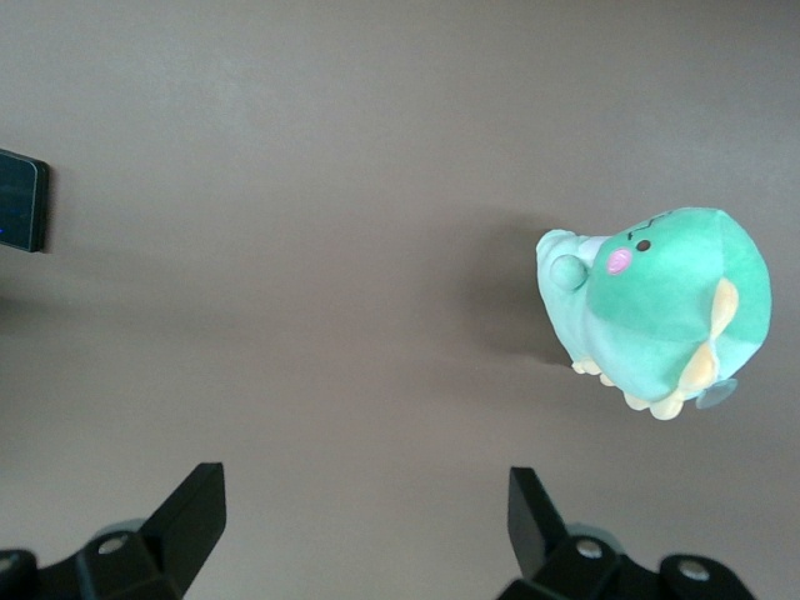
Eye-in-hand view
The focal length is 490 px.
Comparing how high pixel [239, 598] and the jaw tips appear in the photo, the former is lower.
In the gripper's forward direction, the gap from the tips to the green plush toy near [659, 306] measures 120 mm.
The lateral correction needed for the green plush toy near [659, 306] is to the right.
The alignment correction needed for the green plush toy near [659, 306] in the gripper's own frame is 161 mm to the right and 43 mm up.
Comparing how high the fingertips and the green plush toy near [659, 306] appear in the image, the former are lower.
